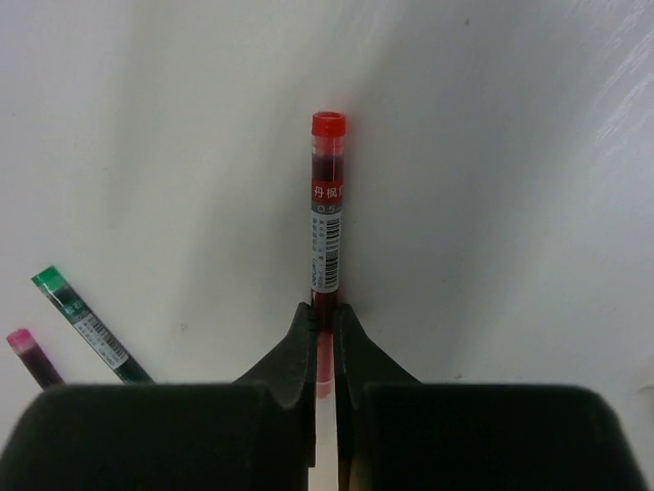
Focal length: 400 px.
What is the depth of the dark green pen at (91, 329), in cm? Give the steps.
Actual size ~ 1.1 cm
Edges: (83, 337), (101, 321)
Size in the image = sqrt((101 - 83)**2 + (337 - 321)**2) = 24 px
Distance = focal length * actual size / size in the image = 400 * 1.1 / 24 = 18.3 cm
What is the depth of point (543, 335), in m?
0.129
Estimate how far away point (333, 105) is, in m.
0.115
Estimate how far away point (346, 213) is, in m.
0.129
